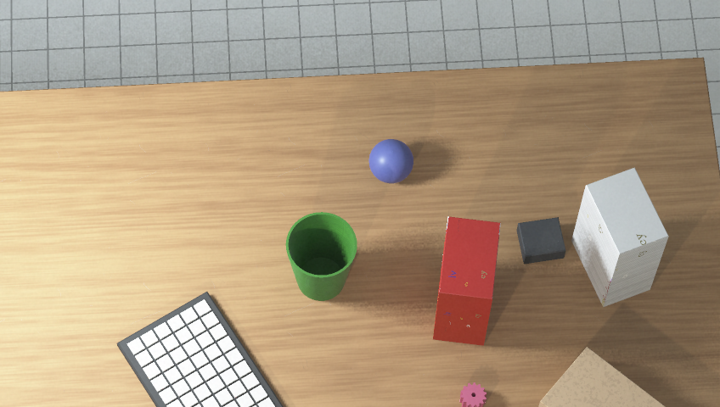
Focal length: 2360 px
**Question:** Depth to the surface at (497, 372), please.
**Answer:** 2.91 m

**Question:** The gear near (473, 396) — depth?
**Answer:** 2.89 m

**Question:** From the camera's point of view, is the surface at (83, 49) or the box near (619, 236) farther away?
**Answer:** The surface at (83, 49)

**Question:** Judging from the image, how far is the surface at (669, 114) from the gear near (473, 396)?
**Answer:** 0.47 m

**Question:** How far from the camera would you say the surface at (457, 301) is?
**Answer:** 2.81 m

**Question:** So how far away from us is the ball near (390, 161) in this picture?
**Answer:** 2.97 m

